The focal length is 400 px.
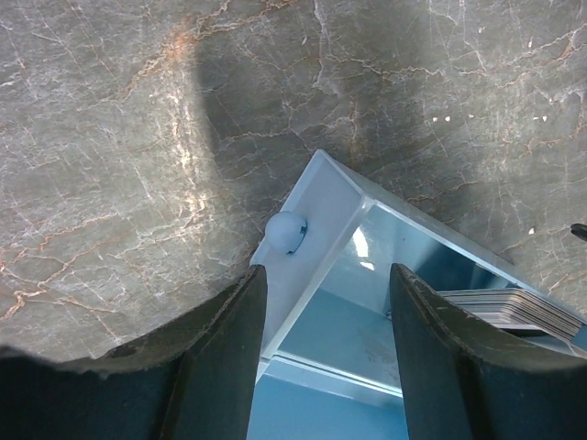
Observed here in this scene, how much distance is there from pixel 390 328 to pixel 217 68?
0.170 m

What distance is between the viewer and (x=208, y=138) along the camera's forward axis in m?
0.194

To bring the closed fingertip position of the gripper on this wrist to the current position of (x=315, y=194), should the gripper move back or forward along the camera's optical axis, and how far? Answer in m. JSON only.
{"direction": "forward", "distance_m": 0.030}

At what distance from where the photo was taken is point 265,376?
25.6 centimetres

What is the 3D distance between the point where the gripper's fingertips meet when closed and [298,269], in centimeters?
1.4

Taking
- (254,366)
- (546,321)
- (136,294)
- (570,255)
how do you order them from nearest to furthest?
(254,366) < (546,321) < (136,294) < (570,255)

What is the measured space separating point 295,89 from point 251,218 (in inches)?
2.77

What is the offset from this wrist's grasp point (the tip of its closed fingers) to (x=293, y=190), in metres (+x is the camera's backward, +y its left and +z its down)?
(-0.061, 0.013, -0.035)

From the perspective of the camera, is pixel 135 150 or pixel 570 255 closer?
pixel 135 150

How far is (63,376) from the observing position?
43 mm

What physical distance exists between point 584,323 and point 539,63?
0.452 feet

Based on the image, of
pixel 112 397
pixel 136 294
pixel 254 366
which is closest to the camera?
pixel 112 397

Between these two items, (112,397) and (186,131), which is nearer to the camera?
(112,397)

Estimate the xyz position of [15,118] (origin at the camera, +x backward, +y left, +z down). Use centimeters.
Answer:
(-18.0, 11.8, -4.3)

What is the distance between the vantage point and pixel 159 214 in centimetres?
20.7

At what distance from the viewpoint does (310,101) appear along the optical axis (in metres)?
0.192

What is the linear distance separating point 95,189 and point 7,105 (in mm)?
47

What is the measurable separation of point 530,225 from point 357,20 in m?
0.168

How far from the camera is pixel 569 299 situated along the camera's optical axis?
0.908 ft

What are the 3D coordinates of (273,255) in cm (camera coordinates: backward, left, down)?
(-19.3, 0.9, 1.7)

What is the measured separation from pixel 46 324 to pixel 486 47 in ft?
0.896

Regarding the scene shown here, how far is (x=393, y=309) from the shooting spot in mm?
134

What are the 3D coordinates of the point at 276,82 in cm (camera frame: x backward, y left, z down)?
(-18.7, 0.8, -6.4)

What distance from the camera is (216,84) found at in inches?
7.24

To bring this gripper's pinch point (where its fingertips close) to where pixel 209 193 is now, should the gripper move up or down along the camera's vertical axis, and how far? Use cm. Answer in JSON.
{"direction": "up", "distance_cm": 3.2}

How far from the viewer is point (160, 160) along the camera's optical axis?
196 millimetres

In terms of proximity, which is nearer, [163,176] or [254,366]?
[254,366]
